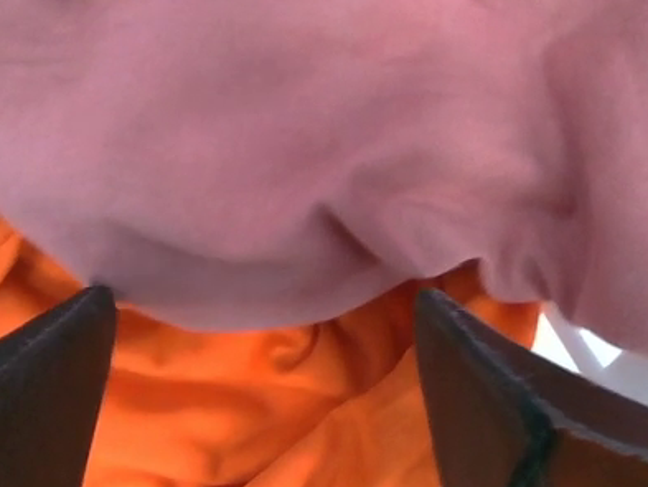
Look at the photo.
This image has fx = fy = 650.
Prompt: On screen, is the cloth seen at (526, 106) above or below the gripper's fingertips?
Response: above

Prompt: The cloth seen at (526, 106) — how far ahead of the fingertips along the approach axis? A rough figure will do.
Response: 4 cm

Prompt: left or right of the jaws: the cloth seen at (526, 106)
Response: right

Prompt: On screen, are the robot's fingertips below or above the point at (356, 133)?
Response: below

